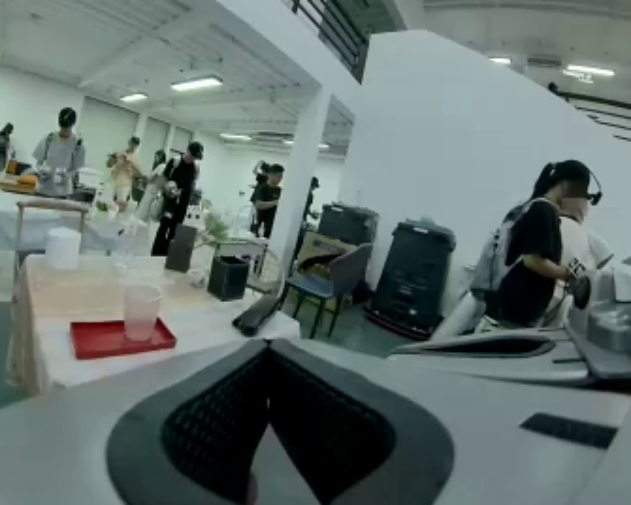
The camera sees the cup at 142,311 at a depth of 0.49 metres.
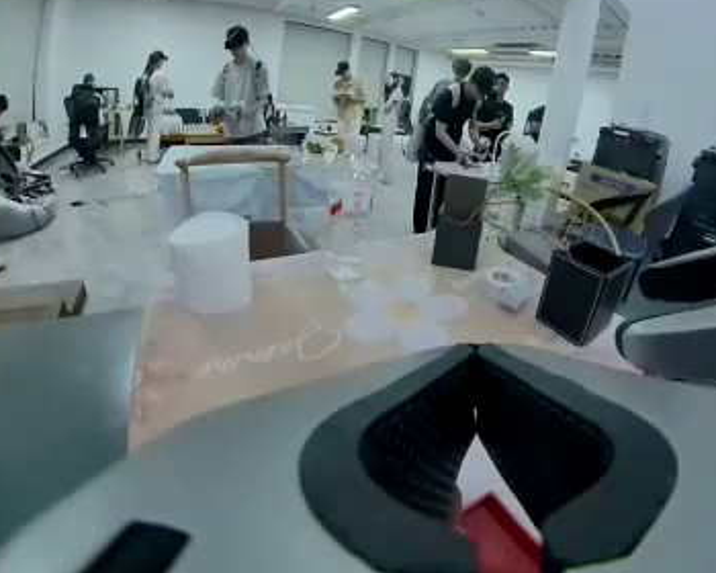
The camera sees the spot at 680,27 at a depth of 1.03 metres.
